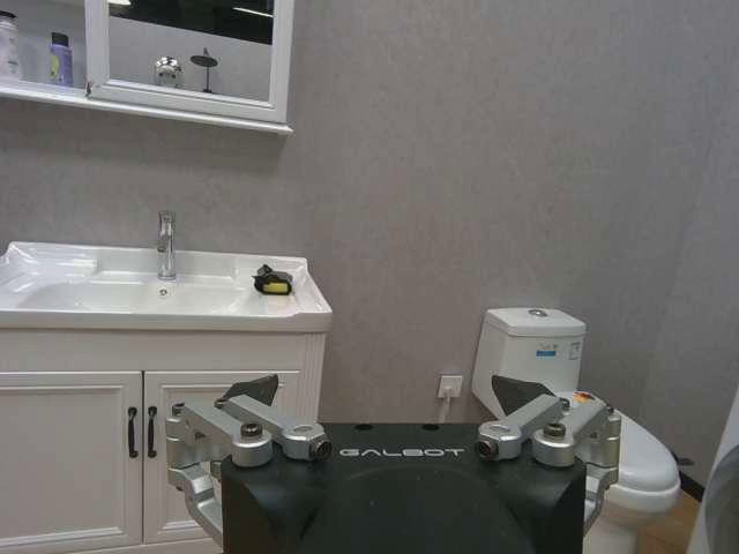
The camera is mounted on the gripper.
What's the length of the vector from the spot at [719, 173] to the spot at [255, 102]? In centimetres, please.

approx. 169.6 centimetres

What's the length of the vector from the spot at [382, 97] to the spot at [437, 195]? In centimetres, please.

approx. 35.8 centimetres

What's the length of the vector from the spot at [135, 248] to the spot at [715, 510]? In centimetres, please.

approx. 163.9 centimetres

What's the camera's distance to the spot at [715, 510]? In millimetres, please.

approx. 1075 millimetres

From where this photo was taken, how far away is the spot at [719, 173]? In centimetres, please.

approx. 168.2 centimetres

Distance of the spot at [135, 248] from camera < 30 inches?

no

